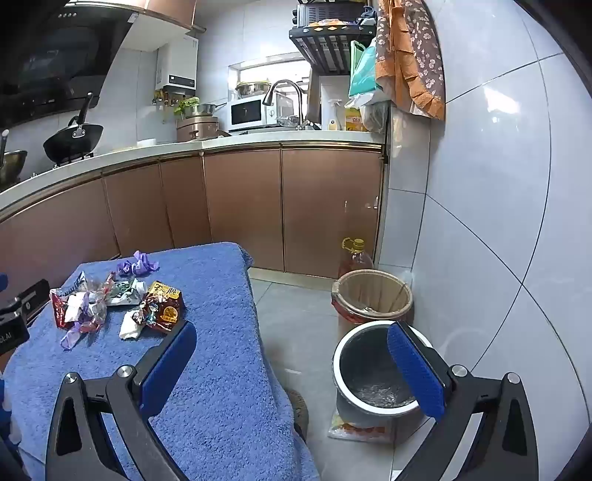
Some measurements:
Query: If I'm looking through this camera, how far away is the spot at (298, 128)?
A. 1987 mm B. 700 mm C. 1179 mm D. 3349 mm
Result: C
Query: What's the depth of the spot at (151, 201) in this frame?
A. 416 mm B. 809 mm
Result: B
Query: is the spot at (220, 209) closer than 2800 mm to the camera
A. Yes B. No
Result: A
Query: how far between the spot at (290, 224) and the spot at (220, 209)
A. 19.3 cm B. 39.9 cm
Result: B
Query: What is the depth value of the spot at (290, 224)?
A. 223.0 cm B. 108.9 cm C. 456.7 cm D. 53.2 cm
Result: B
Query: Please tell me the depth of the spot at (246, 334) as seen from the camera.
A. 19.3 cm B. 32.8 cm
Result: B
